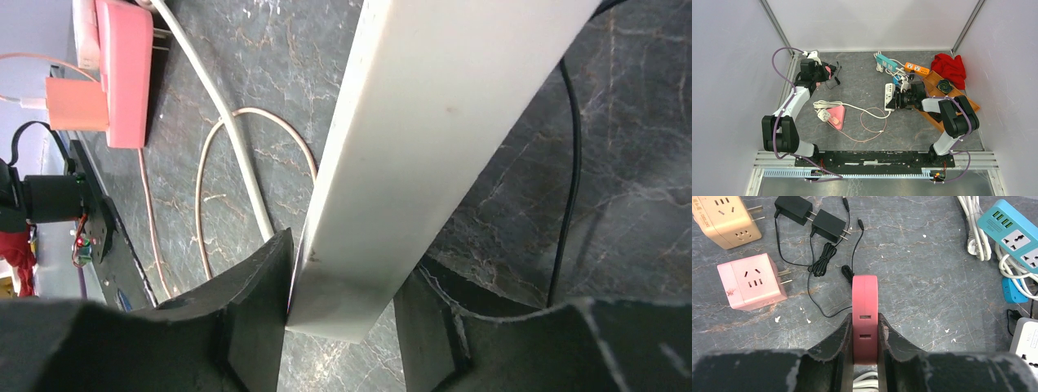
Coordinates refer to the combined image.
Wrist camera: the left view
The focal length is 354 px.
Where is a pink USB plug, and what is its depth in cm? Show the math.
Pixel: (78, 105)
Edge pixels: (77, 80), (77, 130)
Span in pixels = 130 - 80 = 50 px
Physical span ~ 4.3 cm
Distance = focal length * physical span / span in pixels = 354 * 4.3 / 50 = 30.4 cm
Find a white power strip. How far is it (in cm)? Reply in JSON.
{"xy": [440, 123], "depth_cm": 7.3}
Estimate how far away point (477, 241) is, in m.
0.138
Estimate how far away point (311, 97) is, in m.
0.195
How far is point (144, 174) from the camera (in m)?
0.358
